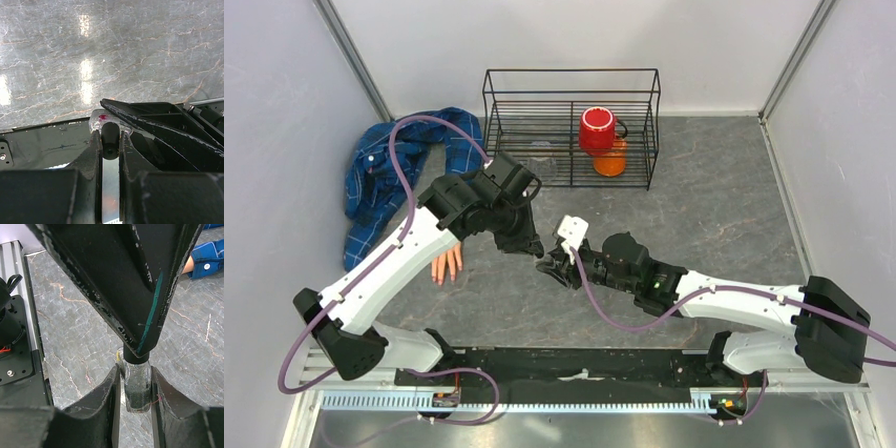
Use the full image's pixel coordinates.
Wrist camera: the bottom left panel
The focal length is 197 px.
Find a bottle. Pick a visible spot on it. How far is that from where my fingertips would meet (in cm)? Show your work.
Where the fingertips would meet: at (136, 372), depth ≈ 14.9 cm
Bottle: at (137, 390), depth ≈ 12.2 cm
Ahead = object depth - fingertip depth = 12.2 - 14.9 = -2.7 cm
Right of the fingertips ≈ 0.1 cm
Down from the fingertips ≈ 0.8 cm
Total distance = √(ahead² + right² + down²) = √((-2.7)² + 0.1² + 0.8²) = 2.8 cm
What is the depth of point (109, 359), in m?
0.357
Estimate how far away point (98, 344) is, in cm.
37.2
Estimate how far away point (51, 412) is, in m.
0.034
